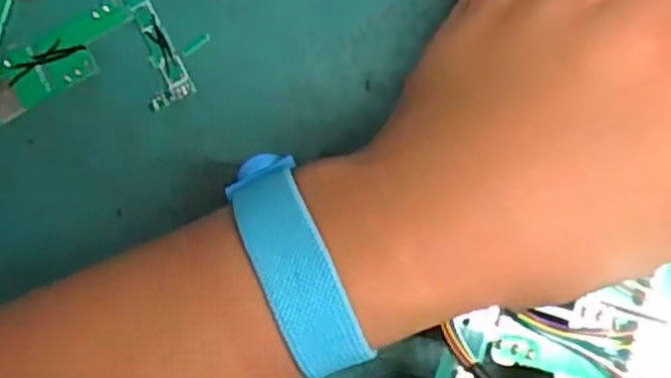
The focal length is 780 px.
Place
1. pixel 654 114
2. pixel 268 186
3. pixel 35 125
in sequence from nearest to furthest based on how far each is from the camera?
1. pixel 654 114
2. pixel 268 186
3. pixel 35 125

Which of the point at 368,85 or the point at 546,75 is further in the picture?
the point at 368,85

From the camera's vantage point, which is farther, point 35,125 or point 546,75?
point 35,125

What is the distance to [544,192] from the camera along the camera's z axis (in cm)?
19.9

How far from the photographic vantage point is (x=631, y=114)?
19.7cm

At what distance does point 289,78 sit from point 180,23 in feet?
0.156

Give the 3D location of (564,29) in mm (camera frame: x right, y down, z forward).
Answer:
(59, -41, 208)

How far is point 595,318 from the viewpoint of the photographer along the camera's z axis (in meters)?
0.239

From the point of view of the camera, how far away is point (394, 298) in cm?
20.1

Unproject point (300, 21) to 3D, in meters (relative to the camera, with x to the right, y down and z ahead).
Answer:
(-0.013, -0.063, 0.296)

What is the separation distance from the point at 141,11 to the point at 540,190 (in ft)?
0.569

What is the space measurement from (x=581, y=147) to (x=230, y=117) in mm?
139

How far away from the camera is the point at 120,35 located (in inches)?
11.66

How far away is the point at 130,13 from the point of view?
0.297 meters

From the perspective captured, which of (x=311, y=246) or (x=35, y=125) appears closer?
(x=311, y=246)

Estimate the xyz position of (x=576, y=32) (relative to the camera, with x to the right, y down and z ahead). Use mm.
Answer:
(61, -40, 205)

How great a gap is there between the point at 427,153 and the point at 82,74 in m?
0.155

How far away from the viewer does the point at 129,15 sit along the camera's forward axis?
296 mm

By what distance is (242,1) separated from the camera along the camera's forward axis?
11.70 inches

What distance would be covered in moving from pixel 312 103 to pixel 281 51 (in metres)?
0.023

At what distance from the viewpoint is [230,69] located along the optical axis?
0.968 ft

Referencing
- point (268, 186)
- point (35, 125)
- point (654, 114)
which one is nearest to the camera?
point (654, 114)

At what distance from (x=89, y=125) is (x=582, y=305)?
0.613 ft
